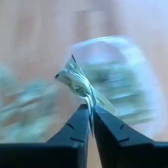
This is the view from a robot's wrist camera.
- Tell me how far into the scene the tub seen at x=112, y=79 sits, measured from the camera. (Unit: cm)
- 24.1 cm.
- For my depth test, please say which of the point at x=95, y=150 and the point at x=70, y=140 is the farther object.
- The point at x=95, y=150 is the farther one.
- How much depth separates the point at x=75, y=117 from the point at x=116, y=15? (Unit: cm)
- Roughly 21.1 cm.
